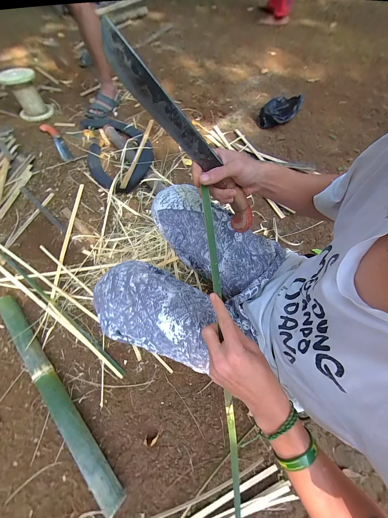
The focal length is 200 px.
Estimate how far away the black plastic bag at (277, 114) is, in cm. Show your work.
Edge pixels: (256, 119), (302, 104)
Actual size ~ 29.0 cm
Apparent size = sqrt((302 - 256)**2 + (119 - 104)**2) = 48 px
Distance = focal length * actual size / apparent size = 200 * 29.0 / 48 = 120.8 cm
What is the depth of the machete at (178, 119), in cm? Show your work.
Edge pixels: (101, 30), (250, 225)
Actual size ~ 39.4 cm
Apparent size = sqrt((250 - 101)**2 + (225 - 30)**2) = 245 px
Distance = focal length * actual size / apparent size = 200 * 39.4 / 245 = 32.2 cm
